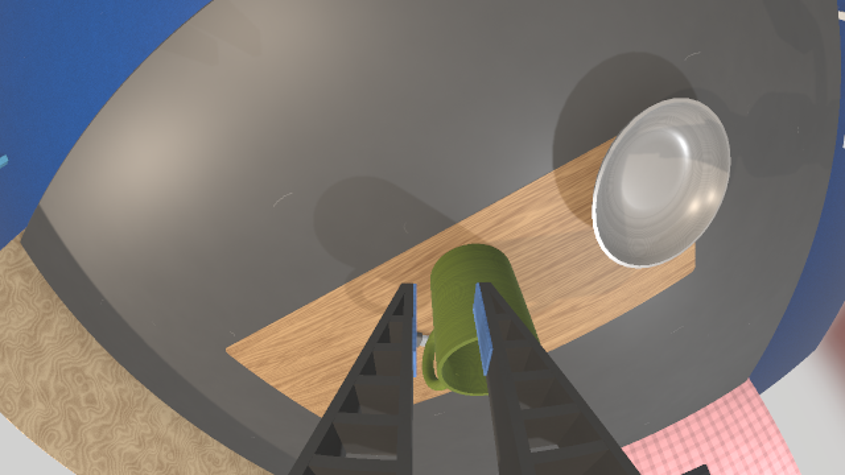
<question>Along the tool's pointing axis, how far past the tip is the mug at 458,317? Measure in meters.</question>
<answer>That'd be 0.054 meters.</answer>
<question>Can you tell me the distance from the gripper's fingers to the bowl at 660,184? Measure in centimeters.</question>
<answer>About 23.0 centimeters.</answer>
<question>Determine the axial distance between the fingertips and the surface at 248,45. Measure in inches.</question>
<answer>That'd be 4.8 inches.</answer>
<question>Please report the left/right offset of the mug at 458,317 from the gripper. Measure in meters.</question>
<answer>Maybe 0.014 meters right.</answer>
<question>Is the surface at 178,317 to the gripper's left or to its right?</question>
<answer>Left for the surface at 178,317.</answer>
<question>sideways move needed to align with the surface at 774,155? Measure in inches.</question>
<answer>Looks like 14.7 inches right.</answer>
